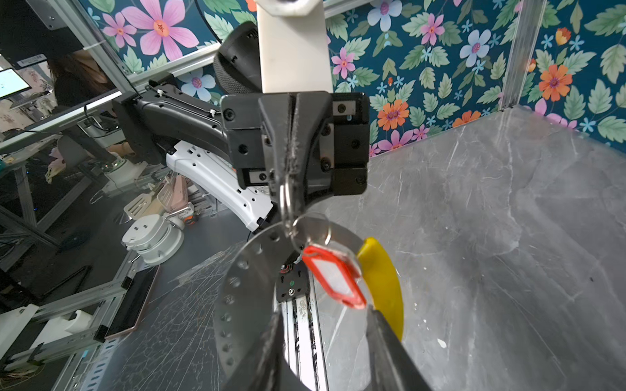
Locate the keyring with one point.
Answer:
[333,276]

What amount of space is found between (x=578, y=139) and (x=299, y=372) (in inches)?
31.97

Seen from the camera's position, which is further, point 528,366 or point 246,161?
point 528,366

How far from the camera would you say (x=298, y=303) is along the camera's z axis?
470mm

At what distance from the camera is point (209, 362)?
1.464 feet

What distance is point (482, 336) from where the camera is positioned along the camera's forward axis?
34.1 centimetres

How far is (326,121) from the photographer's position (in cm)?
13.8

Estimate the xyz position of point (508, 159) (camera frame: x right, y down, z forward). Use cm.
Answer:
(48.8, -8.5, 54.7)

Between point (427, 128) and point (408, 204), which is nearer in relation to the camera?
point (408, 204)

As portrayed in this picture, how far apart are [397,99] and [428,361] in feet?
2.057

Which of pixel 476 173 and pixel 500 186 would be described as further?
pixel 476 173

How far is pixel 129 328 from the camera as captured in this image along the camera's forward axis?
0.550m

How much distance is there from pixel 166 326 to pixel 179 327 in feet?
0.115

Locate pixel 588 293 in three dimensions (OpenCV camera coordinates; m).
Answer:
(0.420, 0.140, 0.330)

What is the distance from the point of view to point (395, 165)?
2.160ft

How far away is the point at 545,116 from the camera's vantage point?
2.039 ft

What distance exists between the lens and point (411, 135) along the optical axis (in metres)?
0.773

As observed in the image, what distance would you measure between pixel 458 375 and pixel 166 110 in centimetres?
53.2
